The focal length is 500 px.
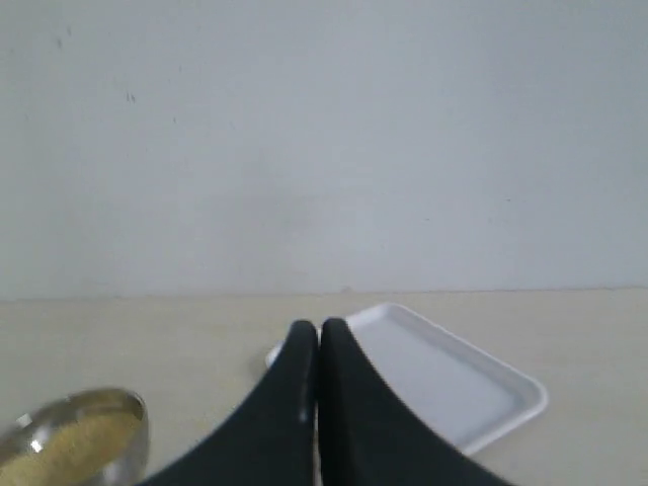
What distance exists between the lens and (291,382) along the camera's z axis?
0.284 feet

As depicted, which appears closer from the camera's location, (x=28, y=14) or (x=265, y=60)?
(x=265, y=60)

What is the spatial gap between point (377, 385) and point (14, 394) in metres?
0.70

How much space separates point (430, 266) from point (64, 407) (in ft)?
1.50

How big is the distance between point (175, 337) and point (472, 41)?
21.34 inches

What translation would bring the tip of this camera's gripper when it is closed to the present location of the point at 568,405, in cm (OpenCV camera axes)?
(21.8, 13.0, 32.4)

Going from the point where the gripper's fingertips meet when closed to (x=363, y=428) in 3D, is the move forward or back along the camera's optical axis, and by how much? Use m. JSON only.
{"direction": "back", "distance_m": 0.047}

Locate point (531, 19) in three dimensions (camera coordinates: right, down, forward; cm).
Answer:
(22.4, -21.6, 53.9)

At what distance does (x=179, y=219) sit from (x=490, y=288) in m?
0.46

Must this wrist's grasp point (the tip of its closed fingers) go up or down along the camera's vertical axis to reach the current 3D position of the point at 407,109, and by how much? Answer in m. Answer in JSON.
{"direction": "up", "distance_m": 0.169}

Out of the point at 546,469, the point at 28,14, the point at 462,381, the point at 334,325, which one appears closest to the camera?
the point at 334,325

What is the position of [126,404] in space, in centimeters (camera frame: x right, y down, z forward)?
(-18.0, 16.8, 46.3)

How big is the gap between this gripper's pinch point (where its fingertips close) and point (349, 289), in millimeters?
616

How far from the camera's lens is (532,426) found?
0.43 m

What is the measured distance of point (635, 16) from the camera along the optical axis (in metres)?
0.51

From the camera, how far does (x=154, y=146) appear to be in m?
0.73

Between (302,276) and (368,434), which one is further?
(302,276)

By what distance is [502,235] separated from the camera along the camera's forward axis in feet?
2.10

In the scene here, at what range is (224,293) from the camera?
0.80m

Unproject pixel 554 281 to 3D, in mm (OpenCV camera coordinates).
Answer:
(298, 77, 644)

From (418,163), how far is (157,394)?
1.371 feet

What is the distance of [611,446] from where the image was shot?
0.39 meters

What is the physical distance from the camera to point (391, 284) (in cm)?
71.0

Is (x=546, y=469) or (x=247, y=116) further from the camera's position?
(x=247, y=116)

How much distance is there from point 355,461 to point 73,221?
86.4 cm

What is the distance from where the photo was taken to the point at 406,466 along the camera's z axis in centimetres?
6.3

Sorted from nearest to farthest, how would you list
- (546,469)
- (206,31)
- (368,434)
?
(368,434) → (546,469) → (206,31)
